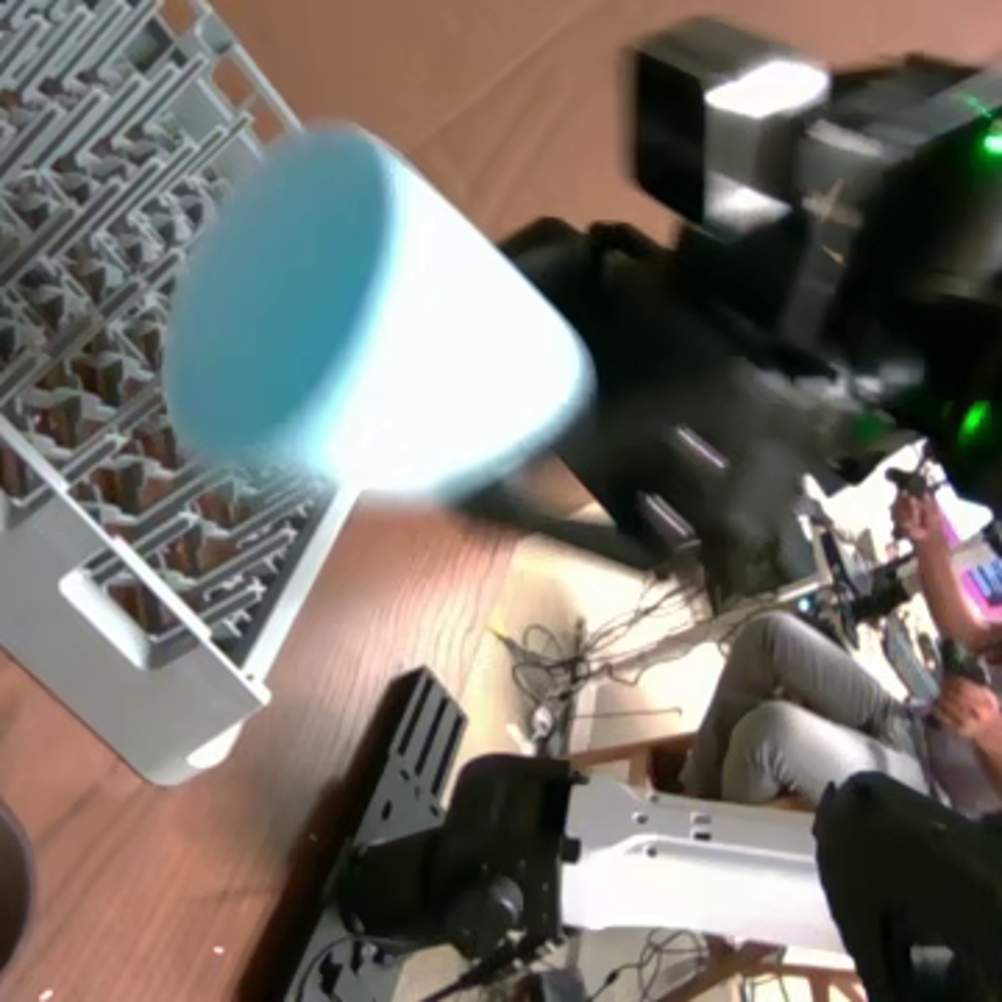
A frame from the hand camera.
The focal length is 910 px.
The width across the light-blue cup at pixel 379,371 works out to 86 mm.
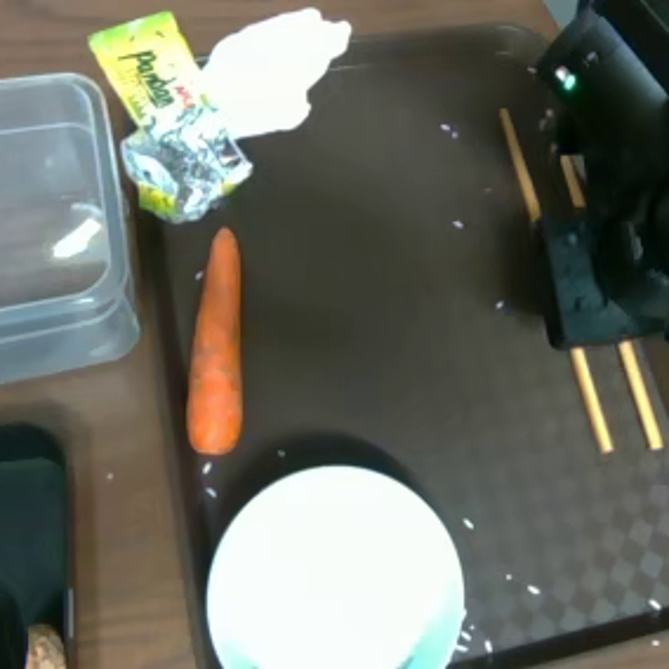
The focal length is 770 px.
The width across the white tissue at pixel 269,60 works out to 67 mm.
